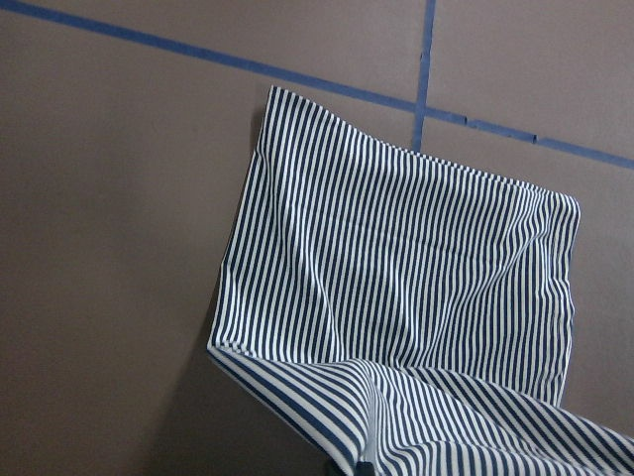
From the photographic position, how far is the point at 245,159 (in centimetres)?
38.2

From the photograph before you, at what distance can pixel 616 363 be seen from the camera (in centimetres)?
43.1

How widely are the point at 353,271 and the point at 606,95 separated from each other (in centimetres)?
34.0

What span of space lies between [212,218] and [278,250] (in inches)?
2.32

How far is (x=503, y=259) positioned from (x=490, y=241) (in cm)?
2.0

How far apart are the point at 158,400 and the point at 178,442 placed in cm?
3.4

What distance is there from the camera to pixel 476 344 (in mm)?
395

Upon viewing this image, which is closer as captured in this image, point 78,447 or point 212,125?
point 78,447

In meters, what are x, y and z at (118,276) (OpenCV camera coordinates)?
(-0.150, 0.027, 0.346)

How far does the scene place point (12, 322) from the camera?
12.85 inches

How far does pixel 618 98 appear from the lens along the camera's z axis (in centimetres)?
48.1

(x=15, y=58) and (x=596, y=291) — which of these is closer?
(x=15, y=58)

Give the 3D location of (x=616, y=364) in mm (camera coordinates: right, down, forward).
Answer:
(281, 116, 431)

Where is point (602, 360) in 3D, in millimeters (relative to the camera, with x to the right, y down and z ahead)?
(266, 112, 428)

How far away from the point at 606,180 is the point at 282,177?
1.083ft

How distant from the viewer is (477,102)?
44.1 centimetres

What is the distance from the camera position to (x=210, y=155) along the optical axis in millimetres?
376

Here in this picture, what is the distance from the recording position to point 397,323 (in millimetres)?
373

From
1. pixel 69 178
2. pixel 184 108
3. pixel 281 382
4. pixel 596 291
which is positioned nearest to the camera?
pixel 281 382

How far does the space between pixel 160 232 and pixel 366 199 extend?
168 mm

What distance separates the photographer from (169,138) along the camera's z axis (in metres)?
0.371

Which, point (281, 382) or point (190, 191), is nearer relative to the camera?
point (281, 382)

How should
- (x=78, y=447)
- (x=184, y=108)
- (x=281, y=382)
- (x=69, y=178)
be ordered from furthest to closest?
(x=184, y=108)
(x=69, y=178)
(x=78, y=447)
(x=281, y=382)
